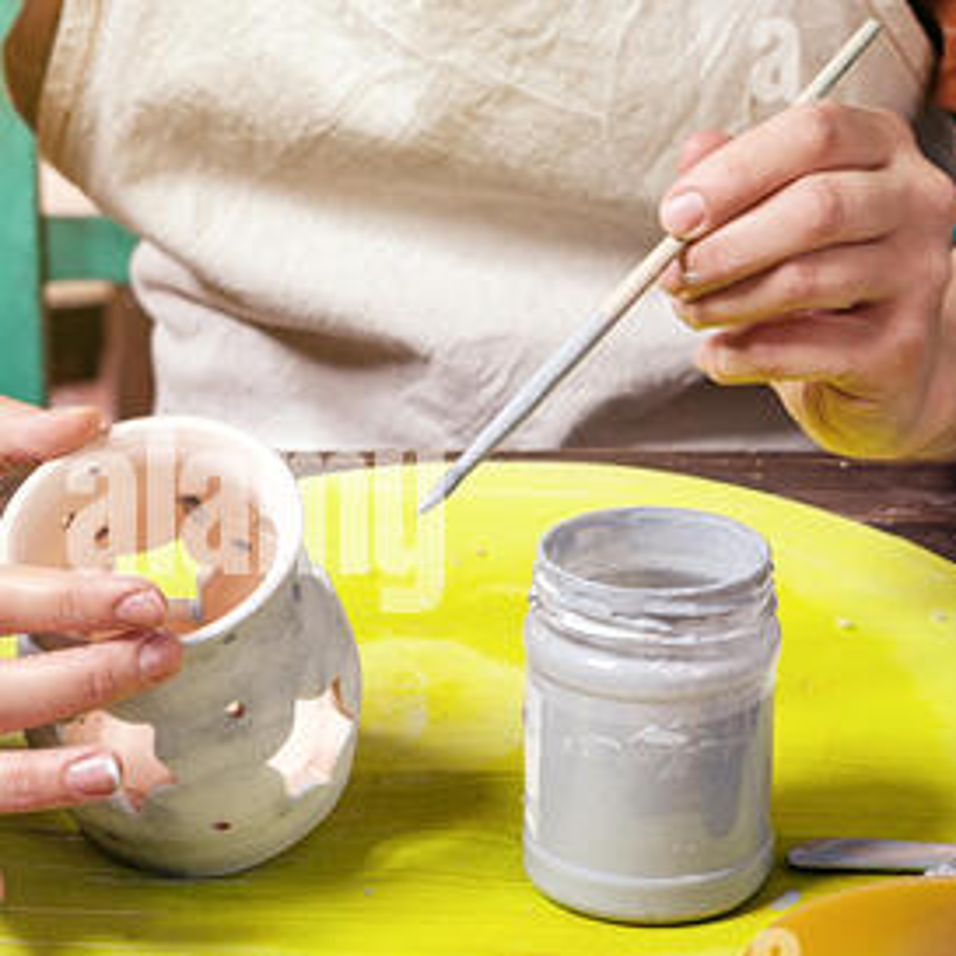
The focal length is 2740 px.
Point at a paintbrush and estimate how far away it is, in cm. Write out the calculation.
Location: (614, 309)
Endpoints: (421, 513), (877, 22)
Size in the image = √((877 − 421)² + (513 − 22)²) = 670 px
Actual size ≈ 17.5 cm
Distance = focal length × actual size ÷ size in the image = 2740 × 17.5 ÷ 670 = 71.6 cm
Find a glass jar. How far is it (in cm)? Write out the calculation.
Location: (649, 716)
Endpoints: (646, 922), (653, 509)
Size in the image = √((653 − 646)² + (922 − 509)²) = 413 px
Actual size ≈ 10.1 cm
Distance = focal length × actual size ÷ size in the image = 2740 × 10.1 ÷ 413 = 67.0 cm
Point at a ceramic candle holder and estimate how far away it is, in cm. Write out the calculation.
Location: (232, 635)
Endpoints: (145, 421), (257, 863)
Size in the image = √((257 − 145)² + (863 − 421)²) = 456 px
Actual size ≈ 11.6 cm
Distance = focal length × actual size ÷ size in the image = 2740 × 11.6 ÷ 456 = 69.7 cm
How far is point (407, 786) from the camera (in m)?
0.74
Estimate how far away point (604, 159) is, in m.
0.99
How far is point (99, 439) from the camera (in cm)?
69.7
